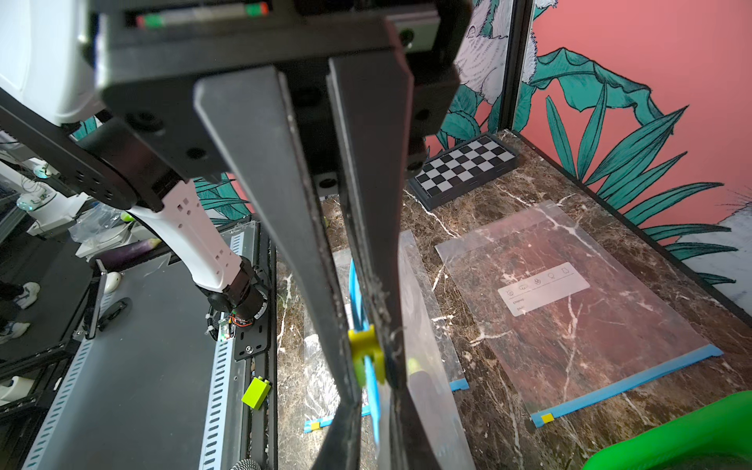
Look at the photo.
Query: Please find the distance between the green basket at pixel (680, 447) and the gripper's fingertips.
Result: 365mm.
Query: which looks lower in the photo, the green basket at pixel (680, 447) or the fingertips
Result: The green basket at pixel (680, 447).
